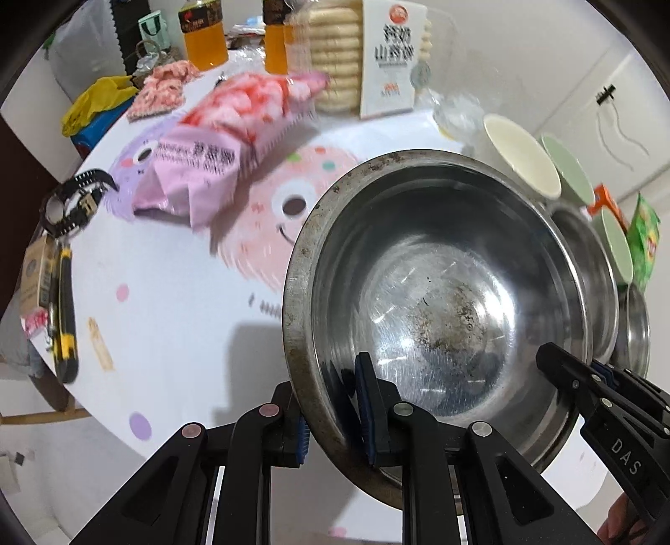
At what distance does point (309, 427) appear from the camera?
80 mm

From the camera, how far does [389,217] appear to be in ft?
0.42

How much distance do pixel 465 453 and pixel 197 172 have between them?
20.0cm

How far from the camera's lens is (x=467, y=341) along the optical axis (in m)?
0.14

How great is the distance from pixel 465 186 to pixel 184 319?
210 millimetres

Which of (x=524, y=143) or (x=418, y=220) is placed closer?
(x=418, y=220)

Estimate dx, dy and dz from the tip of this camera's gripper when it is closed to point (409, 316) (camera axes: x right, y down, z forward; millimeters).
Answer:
(41, -23, 10)

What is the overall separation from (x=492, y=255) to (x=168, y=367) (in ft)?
0.81

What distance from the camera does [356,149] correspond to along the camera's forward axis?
0.22 meters

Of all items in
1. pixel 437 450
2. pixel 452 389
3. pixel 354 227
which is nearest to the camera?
pixel 437 450

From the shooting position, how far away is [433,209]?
136mm

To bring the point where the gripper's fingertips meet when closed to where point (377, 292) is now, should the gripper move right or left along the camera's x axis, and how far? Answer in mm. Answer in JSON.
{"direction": "right", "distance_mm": 23}

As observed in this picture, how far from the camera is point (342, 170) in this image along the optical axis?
21.5 cm

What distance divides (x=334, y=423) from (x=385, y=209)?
100 mm

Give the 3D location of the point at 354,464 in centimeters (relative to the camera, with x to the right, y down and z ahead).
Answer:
(0.6, 6.0, 7.7)

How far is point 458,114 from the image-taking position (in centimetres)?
22.1

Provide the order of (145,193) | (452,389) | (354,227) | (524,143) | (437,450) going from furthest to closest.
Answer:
(524,143) → (145,193) → (452,389) → (354,227) → (437,450)

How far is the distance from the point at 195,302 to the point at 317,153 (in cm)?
17.0

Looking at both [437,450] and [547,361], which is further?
[547,361]

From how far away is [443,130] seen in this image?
0.820 feet

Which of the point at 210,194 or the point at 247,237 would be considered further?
the point at 247,237

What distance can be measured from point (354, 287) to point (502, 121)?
274mm

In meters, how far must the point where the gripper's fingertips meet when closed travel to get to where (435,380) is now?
0.06

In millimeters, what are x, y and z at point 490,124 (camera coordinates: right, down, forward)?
(169, -187, 199)

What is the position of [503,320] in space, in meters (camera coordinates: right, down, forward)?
(0.112, 0.017, 0.147)

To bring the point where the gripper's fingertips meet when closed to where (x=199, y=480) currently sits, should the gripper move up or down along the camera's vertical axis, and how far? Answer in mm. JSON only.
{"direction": "down", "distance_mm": 17}

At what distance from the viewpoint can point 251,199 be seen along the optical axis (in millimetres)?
198
